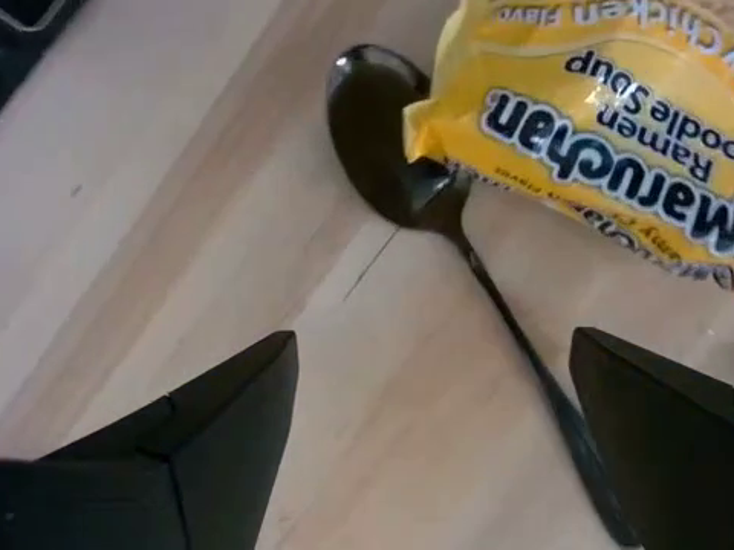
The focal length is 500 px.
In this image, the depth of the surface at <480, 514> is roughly 7.2 inches.
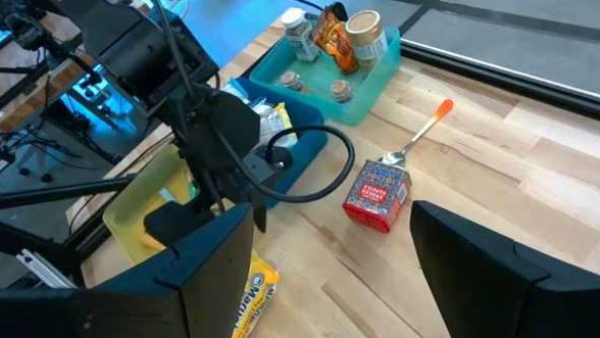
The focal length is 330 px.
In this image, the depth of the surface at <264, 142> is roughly 21.1 inches.
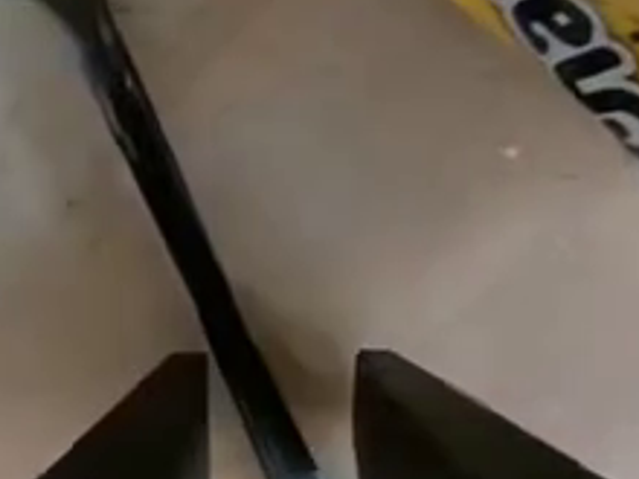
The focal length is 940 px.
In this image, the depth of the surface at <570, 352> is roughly 4.6 inches.
